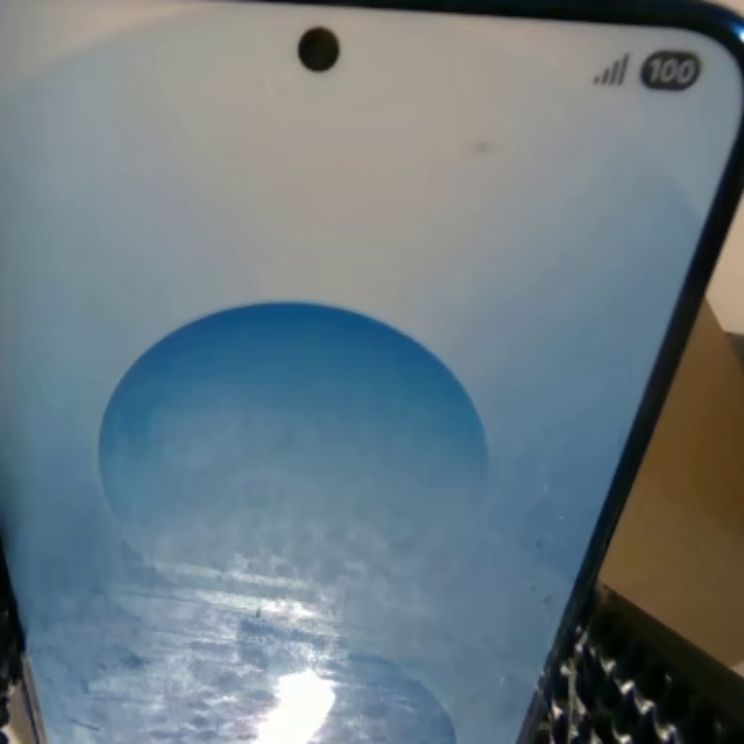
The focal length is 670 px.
How should the jaws travel relative to themselves to get to the phone at <321, 228>?
0.4 cm to the right, 5.7 cm up, 0.9 cm back.
